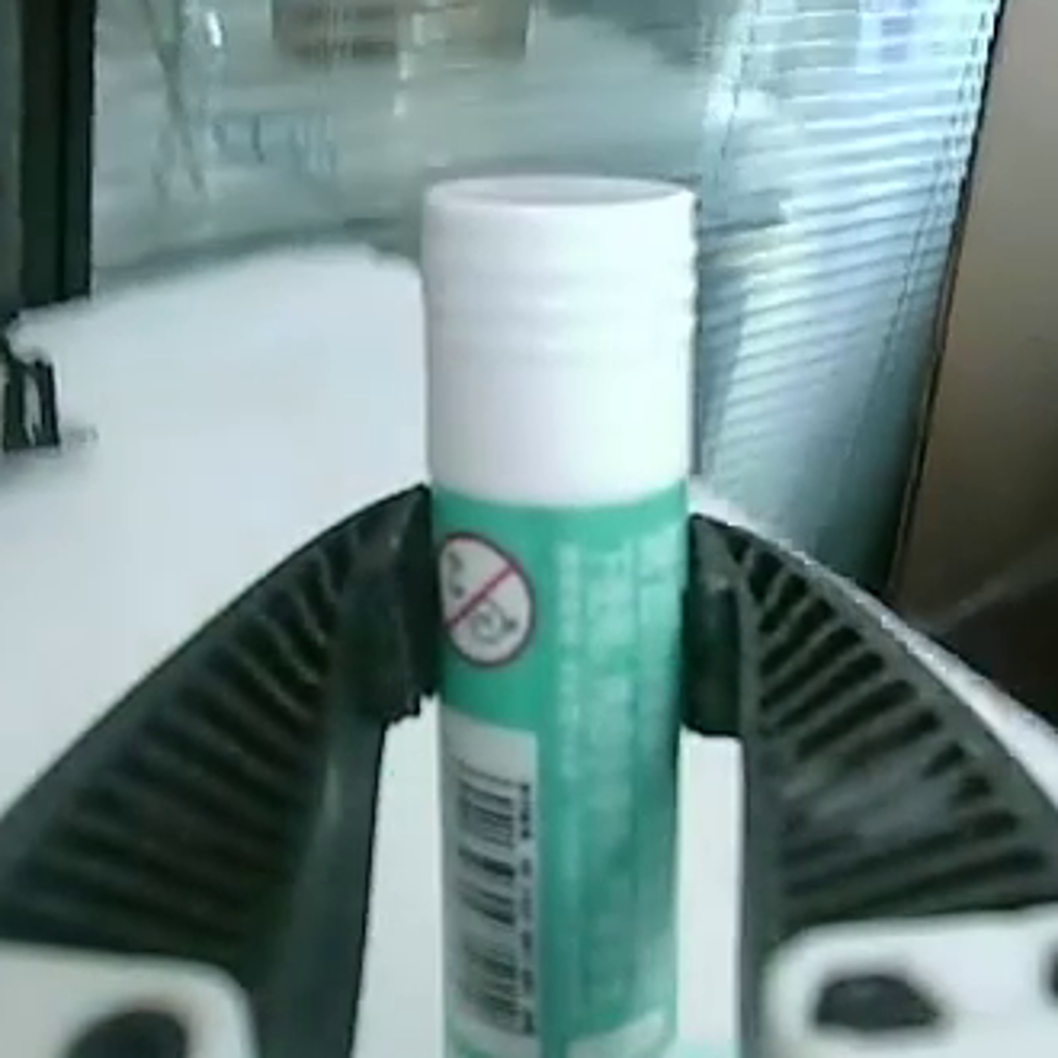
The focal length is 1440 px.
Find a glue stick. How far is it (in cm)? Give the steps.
Location: (559, 646)
Endpoints: (444, 633), (681, 633)
Span in the image = 681 - 444 = 237 px
Actual span ≈ 2.1 cm
Depth = focal length × actual span / span in the image = 1440 × 2.1 / 237 = 12.8 cm
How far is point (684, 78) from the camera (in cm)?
99.3
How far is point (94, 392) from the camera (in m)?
0.67
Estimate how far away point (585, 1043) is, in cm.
13.4
